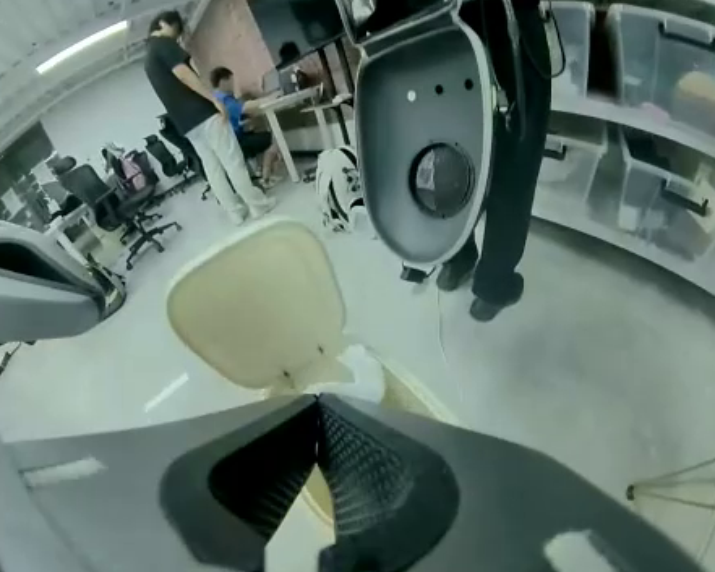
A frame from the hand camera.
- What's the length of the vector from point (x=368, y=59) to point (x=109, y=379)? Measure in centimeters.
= 172.8
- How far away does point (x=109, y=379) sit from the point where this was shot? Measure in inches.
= 34.1
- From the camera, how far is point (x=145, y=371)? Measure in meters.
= 0.881
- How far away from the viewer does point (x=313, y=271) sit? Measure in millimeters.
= 272
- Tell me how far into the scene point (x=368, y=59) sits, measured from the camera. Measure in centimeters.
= 38.4
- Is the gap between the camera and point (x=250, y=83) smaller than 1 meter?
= no
